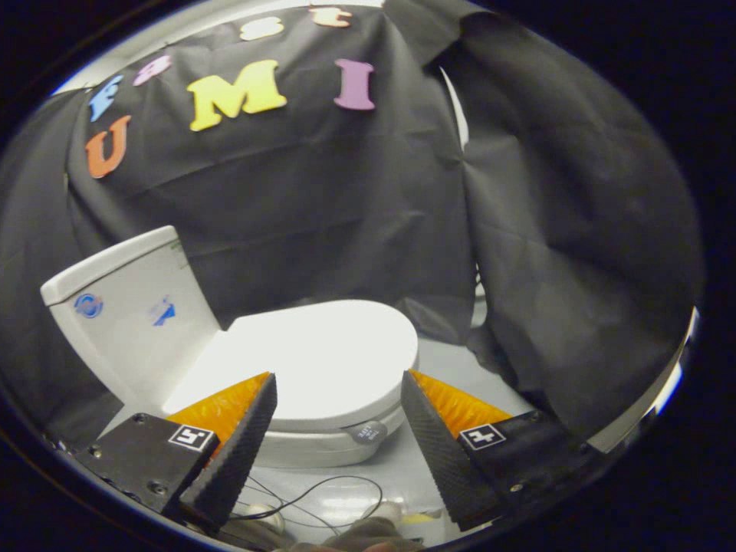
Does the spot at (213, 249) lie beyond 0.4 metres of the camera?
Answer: Yes
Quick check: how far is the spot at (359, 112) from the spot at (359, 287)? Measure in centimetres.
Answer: Straight line: 86.5 centimetres.
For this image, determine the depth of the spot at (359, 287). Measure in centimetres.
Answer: 110.7 centimetres from the camera.
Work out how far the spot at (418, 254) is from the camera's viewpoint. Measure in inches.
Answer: Looks like 38.7 inches.
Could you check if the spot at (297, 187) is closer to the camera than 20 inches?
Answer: No
